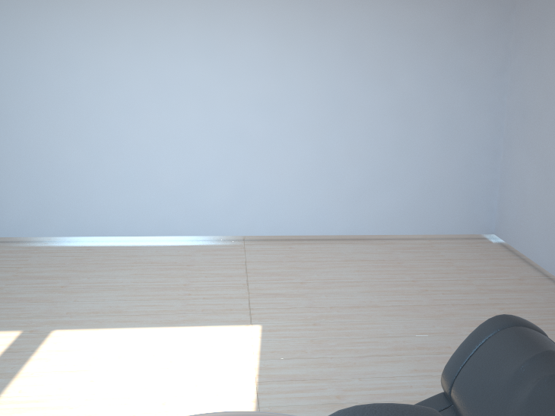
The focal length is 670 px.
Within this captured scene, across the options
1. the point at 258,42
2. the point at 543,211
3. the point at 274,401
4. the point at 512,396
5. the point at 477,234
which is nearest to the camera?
the point at 512,396

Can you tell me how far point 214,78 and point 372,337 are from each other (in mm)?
2716

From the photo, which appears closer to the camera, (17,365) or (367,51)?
(17,365)

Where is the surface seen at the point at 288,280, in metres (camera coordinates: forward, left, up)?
(4.95, -0.08, -0.53)

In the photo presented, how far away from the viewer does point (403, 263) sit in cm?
538

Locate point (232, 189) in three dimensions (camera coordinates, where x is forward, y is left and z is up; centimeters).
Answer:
(587, 39, 16)

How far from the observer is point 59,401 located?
3228mm

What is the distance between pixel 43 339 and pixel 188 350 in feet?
2.77

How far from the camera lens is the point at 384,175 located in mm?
5938

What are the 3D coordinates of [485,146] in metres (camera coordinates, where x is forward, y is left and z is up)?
(5.94, -1.86, 0.55)

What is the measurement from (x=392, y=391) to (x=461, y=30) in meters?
3.54

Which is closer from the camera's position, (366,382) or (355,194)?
(366,382)

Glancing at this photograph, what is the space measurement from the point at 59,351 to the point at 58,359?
0.10 metres

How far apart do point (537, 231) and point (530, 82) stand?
1.22m

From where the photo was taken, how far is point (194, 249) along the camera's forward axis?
5698mm

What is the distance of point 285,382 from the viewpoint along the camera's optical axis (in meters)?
3.42

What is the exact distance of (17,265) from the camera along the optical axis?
17.2 feet

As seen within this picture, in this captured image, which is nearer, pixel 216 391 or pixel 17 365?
pixel 216 391

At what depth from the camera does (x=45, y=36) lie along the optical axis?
548 centimetres

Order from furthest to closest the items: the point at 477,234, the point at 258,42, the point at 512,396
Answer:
the point at 477,234 > the point at 258,42 > the point at 512,396

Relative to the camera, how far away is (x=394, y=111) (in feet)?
19.1

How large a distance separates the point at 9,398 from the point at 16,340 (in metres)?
0.69

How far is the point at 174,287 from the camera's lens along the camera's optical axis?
4769mm
